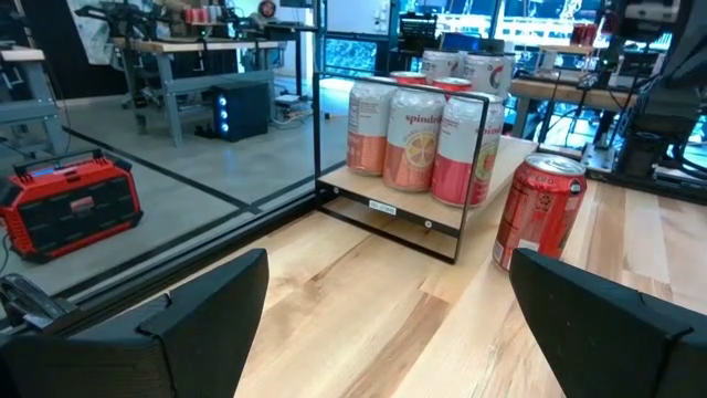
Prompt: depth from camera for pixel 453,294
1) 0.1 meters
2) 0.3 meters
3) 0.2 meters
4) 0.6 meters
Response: 2

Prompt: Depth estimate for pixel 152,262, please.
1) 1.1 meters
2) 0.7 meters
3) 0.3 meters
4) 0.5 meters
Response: 3

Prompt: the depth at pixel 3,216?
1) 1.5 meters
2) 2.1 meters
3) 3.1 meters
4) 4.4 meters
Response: 1

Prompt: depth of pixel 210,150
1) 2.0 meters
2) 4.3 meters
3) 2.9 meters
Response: 3

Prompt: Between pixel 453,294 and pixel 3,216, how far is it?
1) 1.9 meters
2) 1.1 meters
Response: 1

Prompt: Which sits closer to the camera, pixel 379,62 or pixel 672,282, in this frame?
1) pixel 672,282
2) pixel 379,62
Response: 1

